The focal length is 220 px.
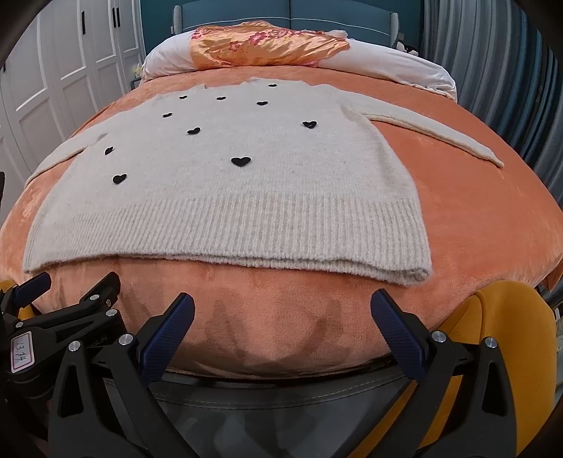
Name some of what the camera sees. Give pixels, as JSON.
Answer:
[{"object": "blanket", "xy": [474, 211]}]

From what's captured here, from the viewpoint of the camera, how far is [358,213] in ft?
0.551

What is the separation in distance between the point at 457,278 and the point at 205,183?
25.2 cm

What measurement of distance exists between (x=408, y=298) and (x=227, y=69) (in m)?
0.996

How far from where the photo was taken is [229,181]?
0.627 feet

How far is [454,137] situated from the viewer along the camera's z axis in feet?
1.045

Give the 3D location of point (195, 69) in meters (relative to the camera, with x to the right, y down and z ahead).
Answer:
(-0.425, -0.791, 0.783)

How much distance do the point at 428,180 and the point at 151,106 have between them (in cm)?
56.2

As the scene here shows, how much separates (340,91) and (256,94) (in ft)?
0.617

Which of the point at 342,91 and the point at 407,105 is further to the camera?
the point at 407,105

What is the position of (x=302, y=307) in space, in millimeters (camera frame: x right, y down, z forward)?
(13, 49, 133)

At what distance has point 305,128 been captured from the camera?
26.6 cm

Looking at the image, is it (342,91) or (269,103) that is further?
(342,91)

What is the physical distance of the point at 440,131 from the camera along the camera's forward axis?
0.325m

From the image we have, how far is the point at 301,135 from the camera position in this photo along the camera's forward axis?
25.3cm

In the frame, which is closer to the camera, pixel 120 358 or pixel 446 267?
pixel 120 358

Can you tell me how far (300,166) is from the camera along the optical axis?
0.208 m

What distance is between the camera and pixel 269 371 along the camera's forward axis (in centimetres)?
12.4
